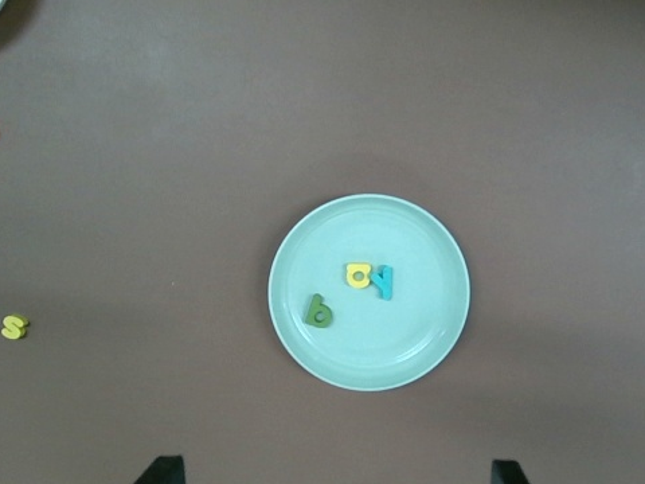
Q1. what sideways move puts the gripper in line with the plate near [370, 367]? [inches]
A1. right 0.3 inches

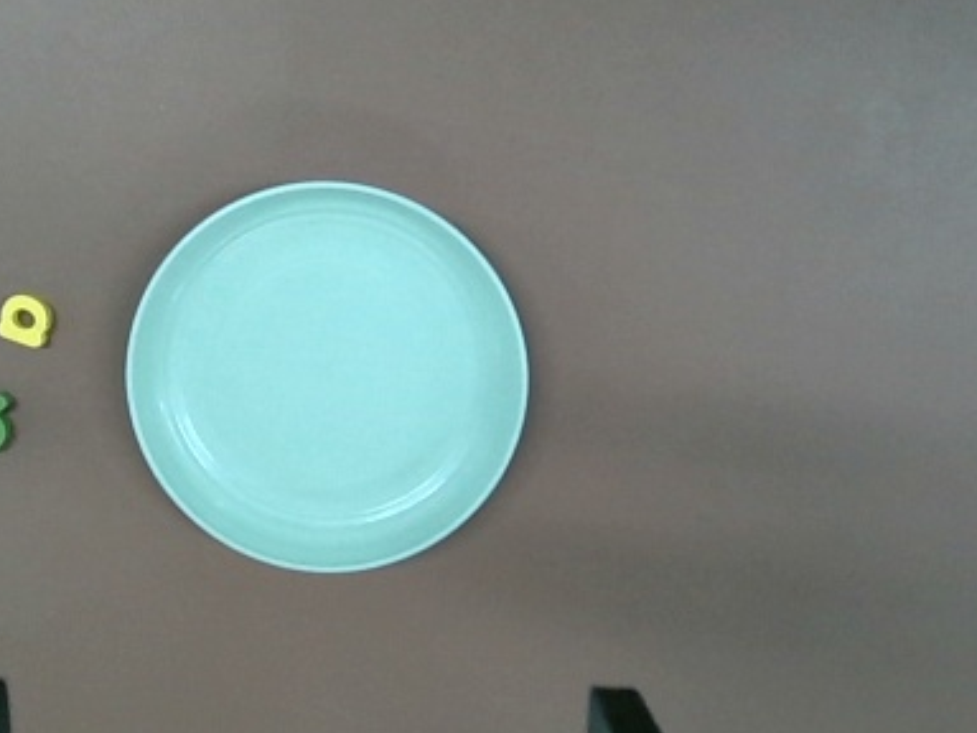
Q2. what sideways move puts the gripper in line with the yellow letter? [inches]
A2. left 6.6 inches

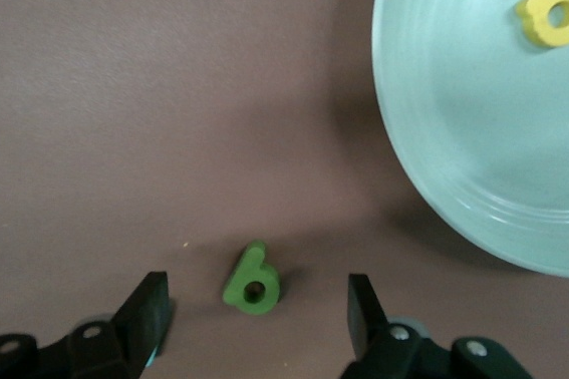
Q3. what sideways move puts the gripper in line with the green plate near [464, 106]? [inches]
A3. right 3.5 inches

